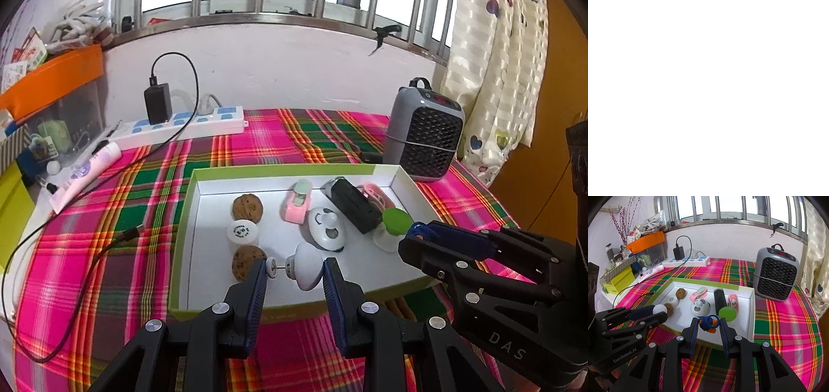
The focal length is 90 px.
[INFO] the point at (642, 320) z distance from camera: 10 cm
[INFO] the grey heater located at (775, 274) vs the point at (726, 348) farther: The grey heater located at (775, 274)
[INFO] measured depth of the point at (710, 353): 14 cm
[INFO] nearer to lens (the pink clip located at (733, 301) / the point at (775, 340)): The point at (775, 340)
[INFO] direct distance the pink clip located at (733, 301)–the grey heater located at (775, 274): 12 cm
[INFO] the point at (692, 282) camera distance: 26 cm
